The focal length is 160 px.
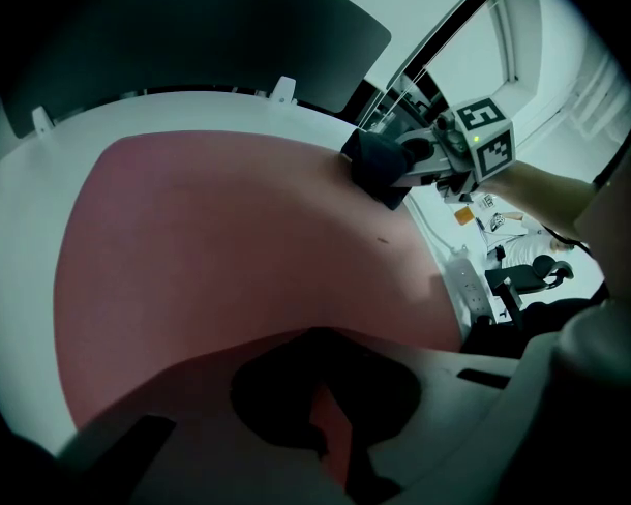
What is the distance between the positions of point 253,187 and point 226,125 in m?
0.13

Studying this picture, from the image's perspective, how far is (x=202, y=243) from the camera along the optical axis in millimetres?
96

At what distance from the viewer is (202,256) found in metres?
0.09

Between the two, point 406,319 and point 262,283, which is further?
point 406,319

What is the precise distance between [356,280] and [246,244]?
10.0 cm

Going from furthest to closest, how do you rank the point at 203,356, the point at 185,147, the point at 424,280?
the point at 424,280
the point at 185,147
the point at 203,356

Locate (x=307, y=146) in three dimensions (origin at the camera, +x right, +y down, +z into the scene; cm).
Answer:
(-1.2, -16.0, 20.9)

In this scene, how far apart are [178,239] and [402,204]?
12.55 inches

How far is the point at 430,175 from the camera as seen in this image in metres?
0.16

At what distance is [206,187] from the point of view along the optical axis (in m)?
0.11

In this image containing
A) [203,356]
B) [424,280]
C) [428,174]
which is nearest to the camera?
[203,356]

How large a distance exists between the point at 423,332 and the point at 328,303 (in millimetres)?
134

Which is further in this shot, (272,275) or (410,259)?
(410,259)

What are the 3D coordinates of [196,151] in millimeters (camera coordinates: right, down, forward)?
(-121, -103, 120)

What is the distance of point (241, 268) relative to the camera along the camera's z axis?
10.3 centimetres

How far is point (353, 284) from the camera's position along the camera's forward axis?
0.14 m

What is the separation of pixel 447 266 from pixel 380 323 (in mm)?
221

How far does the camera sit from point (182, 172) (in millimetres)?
105

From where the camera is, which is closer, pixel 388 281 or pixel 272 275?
pixel 272 275

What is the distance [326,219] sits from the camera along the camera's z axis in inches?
6.21

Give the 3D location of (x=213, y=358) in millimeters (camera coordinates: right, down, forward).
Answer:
(-72, 75, 87)

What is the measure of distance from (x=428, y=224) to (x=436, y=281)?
0.464 feet

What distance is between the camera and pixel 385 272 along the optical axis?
16.3 cm
